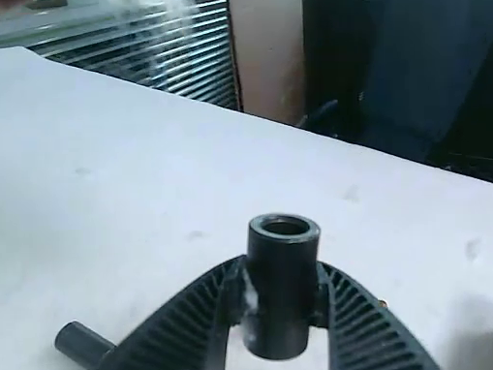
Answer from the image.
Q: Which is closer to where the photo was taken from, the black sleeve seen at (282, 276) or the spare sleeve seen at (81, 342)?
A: the black sleeve
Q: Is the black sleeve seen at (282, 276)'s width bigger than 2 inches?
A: no
